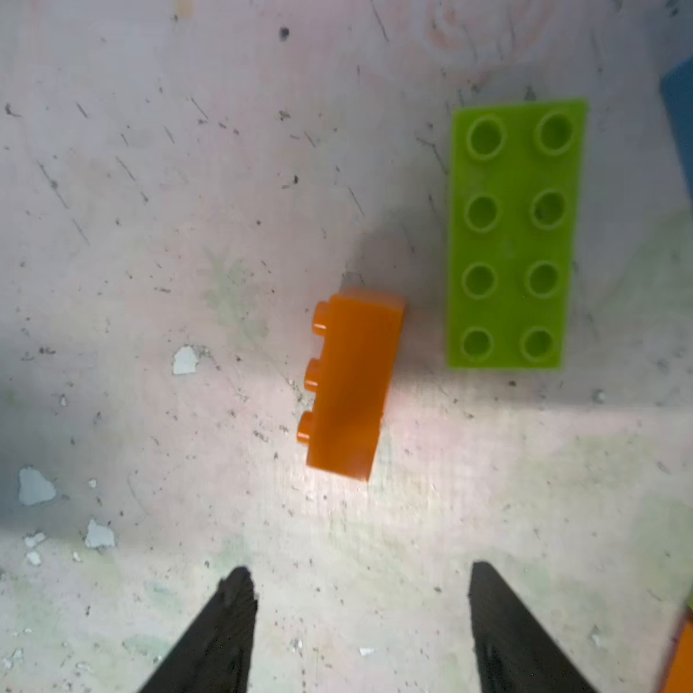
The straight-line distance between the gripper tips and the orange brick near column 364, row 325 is 61 mm.
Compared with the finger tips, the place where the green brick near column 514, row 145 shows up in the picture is higher.
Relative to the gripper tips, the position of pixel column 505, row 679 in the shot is lower.
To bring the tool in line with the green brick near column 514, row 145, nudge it right.
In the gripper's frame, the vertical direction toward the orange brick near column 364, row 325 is up.
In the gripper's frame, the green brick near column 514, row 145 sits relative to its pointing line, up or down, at 88 mm up.
